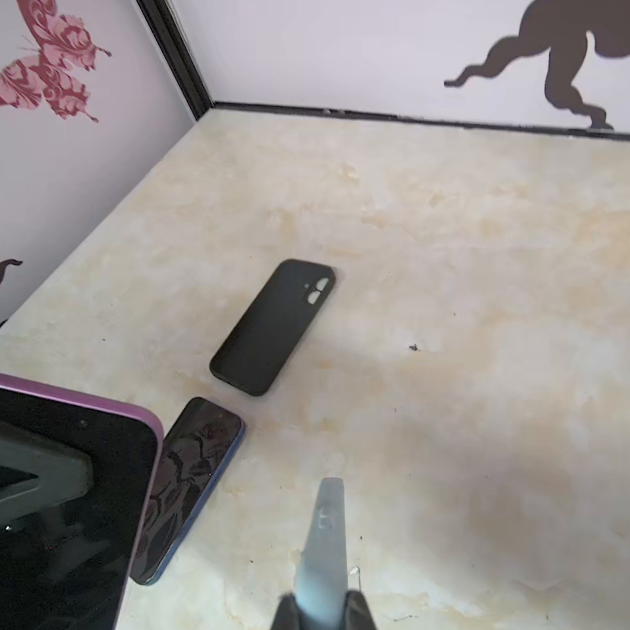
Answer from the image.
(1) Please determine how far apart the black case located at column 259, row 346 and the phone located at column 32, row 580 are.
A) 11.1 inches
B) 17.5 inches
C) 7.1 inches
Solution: A
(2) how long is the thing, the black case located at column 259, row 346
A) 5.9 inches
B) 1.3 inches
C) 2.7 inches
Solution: A
